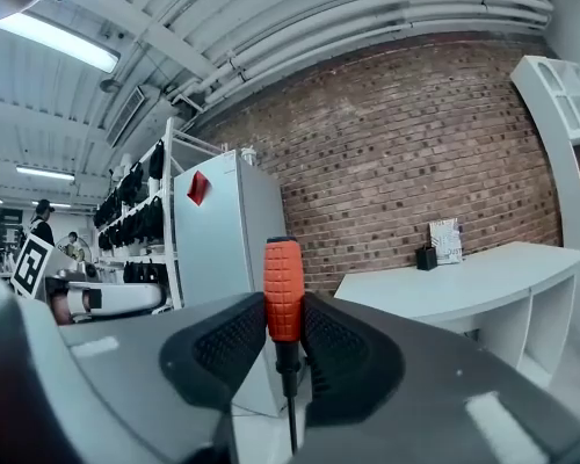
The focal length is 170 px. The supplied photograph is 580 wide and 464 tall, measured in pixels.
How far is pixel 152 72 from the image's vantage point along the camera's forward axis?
110.6 cm

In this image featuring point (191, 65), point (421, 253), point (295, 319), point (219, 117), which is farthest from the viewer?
point (219, 117)

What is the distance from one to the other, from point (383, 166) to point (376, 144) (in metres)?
0.170

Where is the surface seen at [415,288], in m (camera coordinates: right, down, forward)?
(0.584, 0.278, 0.717)

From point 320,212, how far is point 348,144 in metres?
0.548

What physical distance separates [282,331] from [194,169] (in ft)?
3.418

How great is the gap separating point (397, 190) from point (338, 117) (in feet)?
2.331

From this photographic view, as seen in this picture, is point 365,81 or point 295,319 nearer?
point 295,319

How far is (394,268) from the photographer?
3.508 feet

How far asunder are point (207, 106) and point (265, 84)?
0.669 meters

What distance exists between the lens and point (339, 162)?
118.0cm

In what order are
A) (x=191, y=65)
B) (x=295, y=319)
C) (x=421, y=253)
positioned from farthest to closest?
(x=191, y=65) → (x=421, y=253) → (x=295, y=319)

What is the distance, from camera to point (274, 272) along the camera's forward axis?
0.105m

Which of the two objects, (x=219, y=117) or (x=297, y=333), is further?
(x=219, y=117)

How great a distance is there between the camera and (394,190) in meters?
1.041

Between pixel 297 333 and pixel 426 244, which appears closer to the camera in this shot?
pixel 297 333

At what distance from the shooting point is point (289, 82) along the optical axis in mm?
1294

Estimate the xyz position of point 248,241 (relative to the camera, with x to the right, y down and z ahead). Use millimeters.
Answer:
(-198, 49, 834)

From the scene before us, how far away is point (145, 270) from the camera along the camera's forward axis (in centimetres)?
107.1

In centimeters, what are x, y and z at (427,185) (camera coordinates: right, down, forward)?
(90.4, -28.0, 94.8)

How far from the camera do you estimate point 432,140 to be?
89.7 cm

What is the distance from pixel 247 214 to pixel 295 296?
78.3cm

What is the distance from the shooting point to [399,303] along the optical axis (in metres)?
0.637
